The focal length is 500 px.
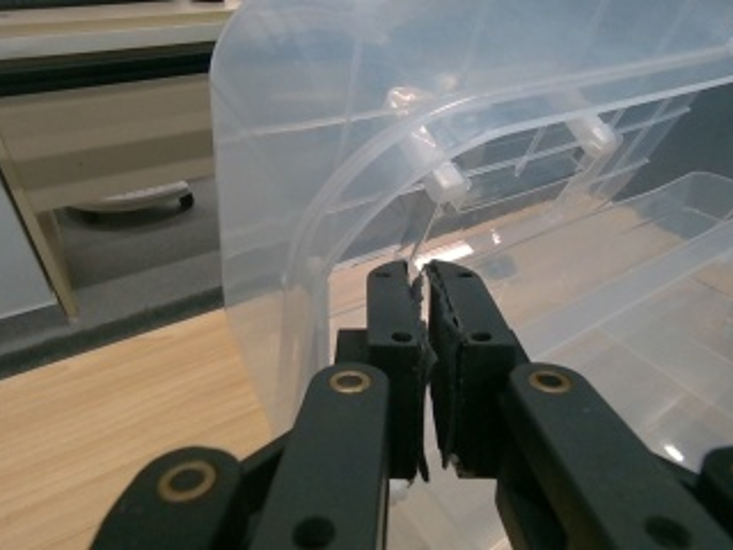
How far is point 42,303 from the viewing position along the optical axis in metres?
1.277

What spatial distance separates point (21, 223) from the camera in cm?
117.2

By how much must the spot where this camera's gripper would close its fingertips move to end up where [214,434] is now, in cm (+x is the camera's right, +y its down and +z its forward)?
(-12.3, 11.1, 25.2)

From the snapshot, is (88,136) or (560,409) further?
(88,136)

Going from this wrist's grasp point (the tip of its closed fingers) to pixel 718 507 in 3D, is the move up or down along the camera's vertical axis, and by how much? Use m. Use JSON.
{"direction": "down", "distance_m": 0.019}

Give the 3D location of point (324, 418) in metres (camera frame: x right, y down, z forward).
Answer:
(-0.005, 0.018, 0.063)

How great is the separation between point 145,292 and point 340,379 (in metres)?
1.528

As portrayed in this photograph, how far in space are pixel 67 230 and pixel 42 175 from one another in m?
0.628

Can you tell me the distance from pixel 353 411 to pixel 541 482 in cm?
2.5

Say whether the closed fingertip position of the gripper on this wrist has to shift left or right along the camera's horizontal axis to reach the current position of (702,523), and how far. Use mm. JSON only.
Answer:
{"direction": "right", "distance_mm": 22}

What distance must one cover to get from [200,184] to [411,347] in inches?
81.88

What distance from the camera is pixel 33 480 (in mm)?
332

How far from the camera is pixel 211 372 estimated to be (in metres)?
0.415

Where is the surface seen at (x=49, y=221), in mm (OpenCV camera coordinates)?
(-932, -158, 1445)

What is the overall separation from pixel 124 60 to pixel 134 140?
397 millimetres

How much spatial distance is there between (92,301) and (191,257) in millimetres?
316

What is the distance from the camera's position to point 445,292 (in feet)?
0.317

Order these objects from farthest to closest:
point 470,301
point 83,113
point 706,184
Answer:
point 83,113, point 706,184, point 470,301

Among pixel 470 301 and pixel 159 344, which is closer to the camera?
pixel 470 301

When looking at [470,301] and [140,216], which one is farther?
[140,216]

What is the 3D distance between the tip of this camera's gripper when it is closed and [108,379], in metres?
0.376

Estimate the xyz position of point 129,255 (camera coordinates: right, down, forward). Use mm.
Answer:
(-770, -63, 1605)

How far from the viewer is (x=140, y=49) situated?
1.100 m

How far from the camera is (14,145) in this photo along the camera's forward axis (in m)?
1.100

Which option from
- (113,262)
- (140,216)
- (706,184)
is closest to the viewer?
(706,184)

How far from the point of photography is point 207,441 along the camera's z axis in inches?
14.16

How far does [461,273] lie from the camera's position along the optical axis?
4.23 inches
